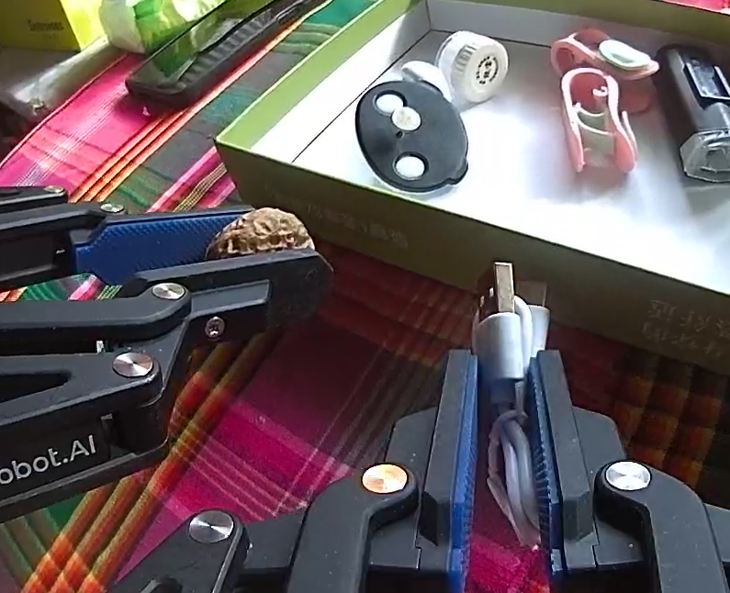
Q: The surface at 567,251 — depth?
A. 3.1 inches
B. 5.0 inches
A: B
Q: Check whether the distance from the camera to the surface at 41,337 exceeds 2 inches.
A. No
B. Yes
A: B
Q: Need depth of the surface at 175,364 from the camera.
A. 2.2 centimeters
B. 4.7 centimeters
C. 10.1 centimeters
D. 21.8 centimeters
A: C
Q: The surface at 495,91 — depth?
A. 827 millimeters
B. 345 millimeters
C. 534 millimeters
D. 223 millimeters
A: D
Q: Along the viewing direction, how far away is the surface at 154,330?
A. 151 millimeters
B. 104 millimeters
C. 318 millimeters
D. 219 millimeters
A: B
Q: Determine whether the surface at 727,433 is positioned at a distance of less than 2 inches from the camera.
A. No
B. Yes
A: A
